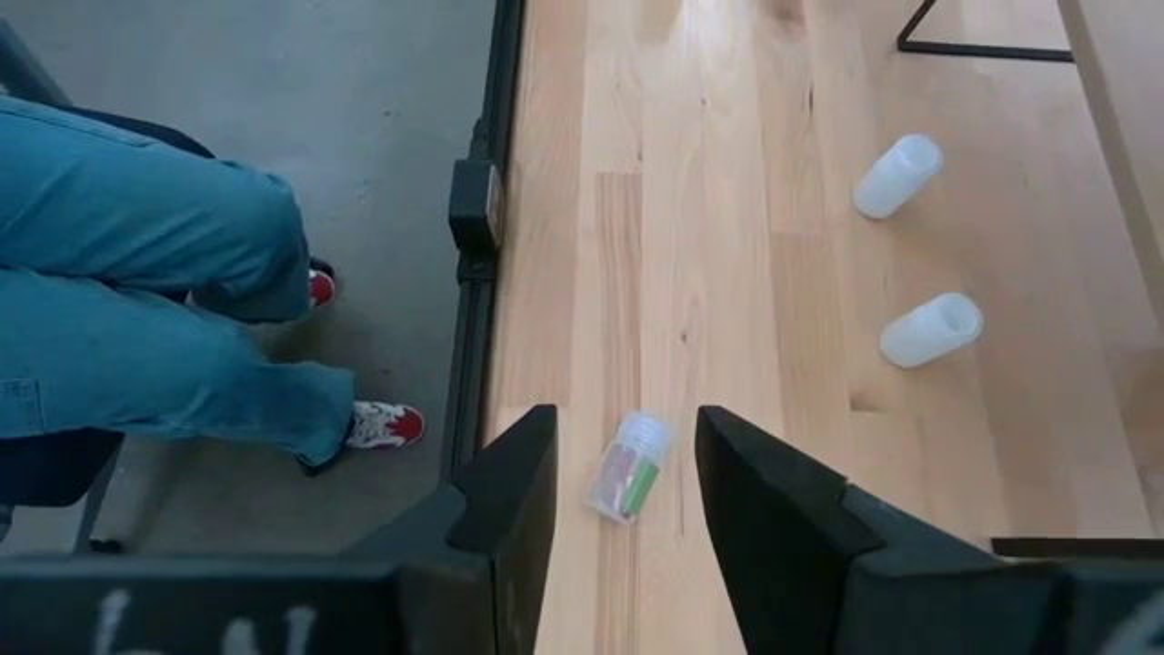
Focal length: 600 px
Query: What's the white bottle seen at (906, 164)'s width?
(A) 3.4 cm
(B) 2.3 cm
Result: (A) 3.4 cm
